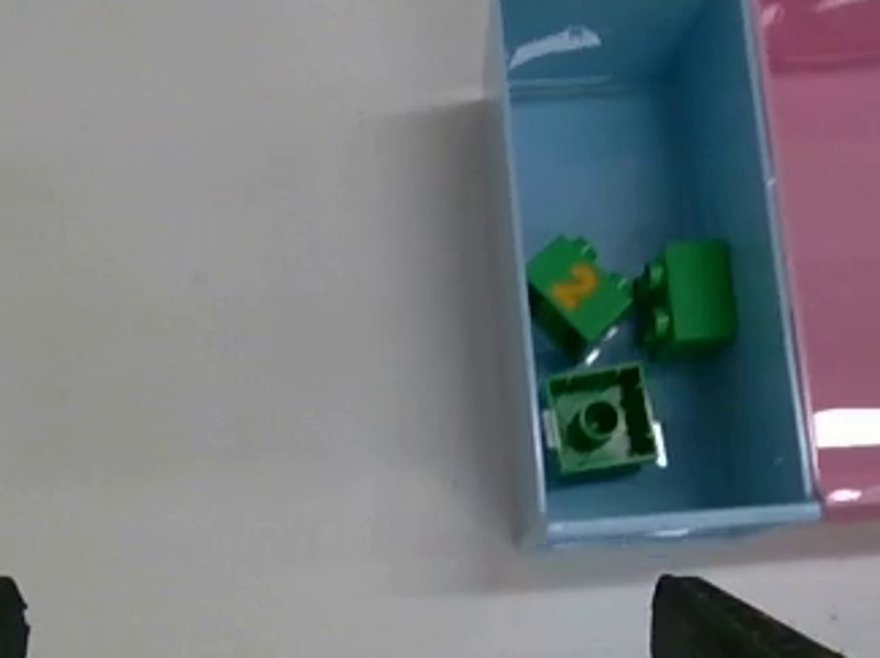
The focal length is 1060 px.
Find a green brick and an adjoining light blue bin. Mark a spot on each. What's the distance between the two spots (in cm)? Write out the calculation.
Green brick: at (583, 299), depth ≈ 33.1 cm
Adjoining light blue bin: at (624, 74), depth ≈ 36.6 cm
Offset across the image ≈ 8.7 cm
Depth offset = 36.6 - 33.1 = 3.5 cm
Distance = √(offset across the image² + depth offset²) = √(8.7² + 3.5²) = 9.4 cm
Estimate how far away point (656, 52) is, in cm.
35.4
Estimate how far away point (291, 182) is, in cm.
37.8
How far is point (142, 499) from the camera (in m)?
0.362
